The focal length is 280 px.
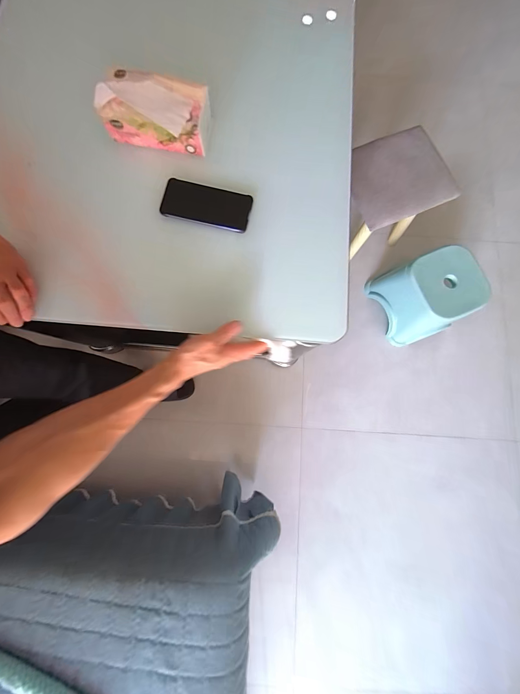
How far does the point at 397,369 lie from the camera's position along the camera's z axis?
3.519 ft

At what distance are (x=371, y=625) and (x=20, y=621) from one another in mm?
1032

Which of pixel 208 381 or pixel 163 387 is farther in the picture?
pixel 208 381

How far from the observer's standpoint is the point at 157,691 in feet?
1.733

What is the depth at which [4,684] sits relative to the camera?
49.9cm

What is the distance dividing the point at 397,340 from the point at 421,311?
0.179 metres

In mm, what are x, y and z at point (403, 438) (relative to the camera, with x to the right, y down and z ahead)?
(516, 330, 1026)

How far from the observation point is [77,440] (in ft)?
1.040

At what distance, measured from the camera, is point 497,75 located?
1332 mm

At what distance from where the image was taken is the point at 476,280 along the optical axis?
0.876 metres

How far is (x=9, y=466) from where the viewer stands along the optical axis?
28.0 centimetres

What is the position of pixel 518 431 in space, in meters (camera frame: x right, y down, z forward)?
(0.958, 0.315, 1.063)

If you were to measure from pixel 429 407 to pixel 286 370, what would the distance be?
0.534 meters

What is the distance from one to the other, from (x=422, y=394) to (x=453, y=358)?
196 millimetres

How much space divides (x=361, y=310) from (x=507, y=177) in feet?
3.472

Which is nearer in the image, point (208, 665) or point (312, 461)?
point (208, 665)

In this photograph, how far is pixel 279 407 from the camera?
3.470ft

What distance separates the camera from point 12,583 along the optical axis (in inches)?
21.74

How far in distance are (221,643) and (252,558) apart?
14.5cm

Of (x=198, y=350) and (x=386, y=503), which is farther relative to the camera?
(x=386, y=503)

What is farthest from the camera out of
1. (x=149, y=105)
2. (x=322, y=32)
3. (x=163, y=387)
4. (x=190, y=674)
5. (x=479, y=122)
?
(x=479, y=122)

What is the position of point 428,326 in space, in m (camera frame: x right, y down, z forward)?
(0.573, -0.069, 0.960)

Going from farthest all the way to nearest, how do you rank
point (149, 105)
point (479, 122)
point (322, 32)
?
point (479, 122) → point (322, 32) → point (149, 105)
